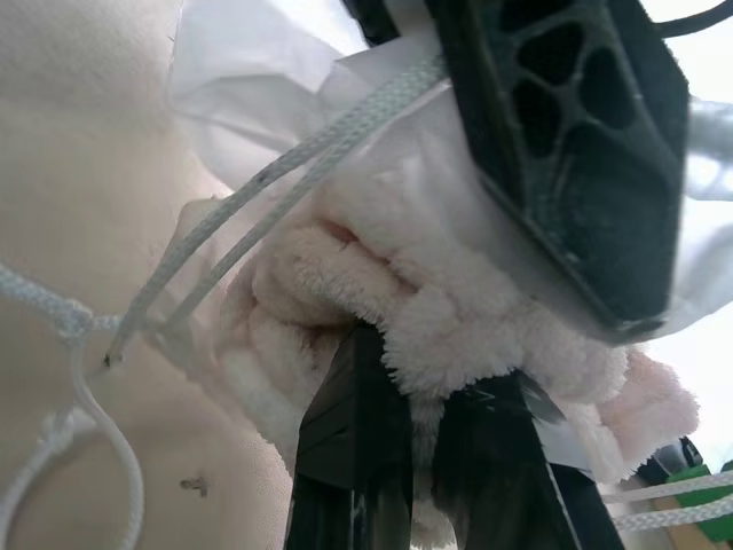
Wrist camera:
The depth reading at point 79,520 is 10 centimetres.
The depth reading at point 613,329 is 6 centimetres.
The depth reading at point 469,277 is 6 centimetres.
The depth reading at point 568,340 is 7 centimetres.
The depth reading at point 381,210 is 7 centimetres.
